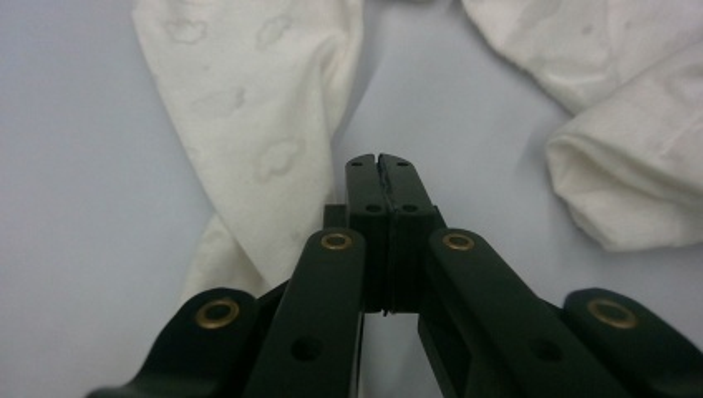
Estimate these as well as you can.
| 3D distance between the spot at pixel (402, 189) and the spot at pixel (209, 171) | 2.6 inches |
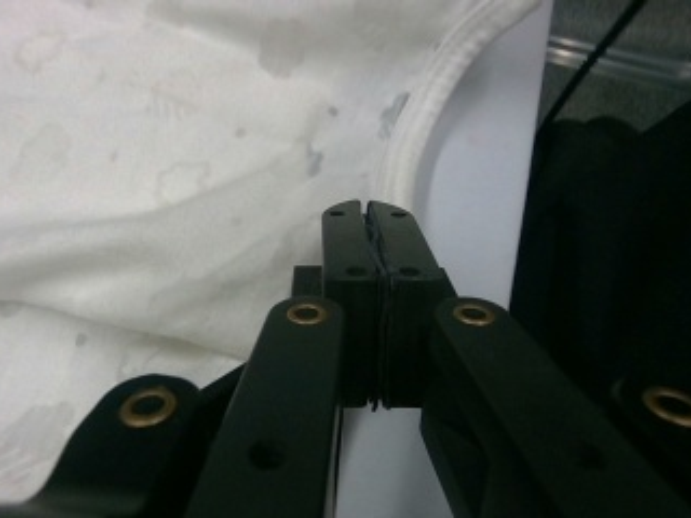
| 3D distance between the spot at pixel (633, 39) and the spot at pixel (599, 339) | 45.9 inches |
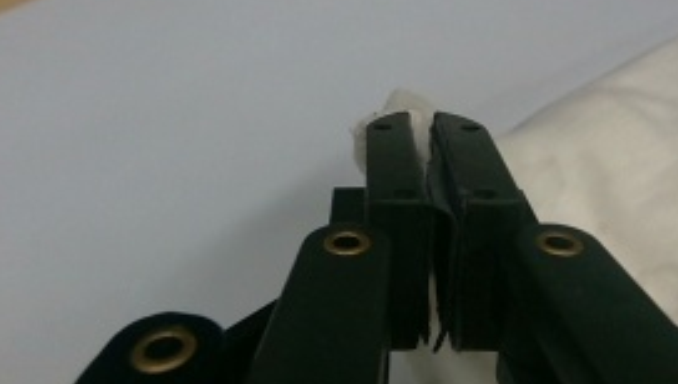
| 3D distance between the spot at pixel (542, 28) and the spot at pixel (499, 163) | 5.3 inches |
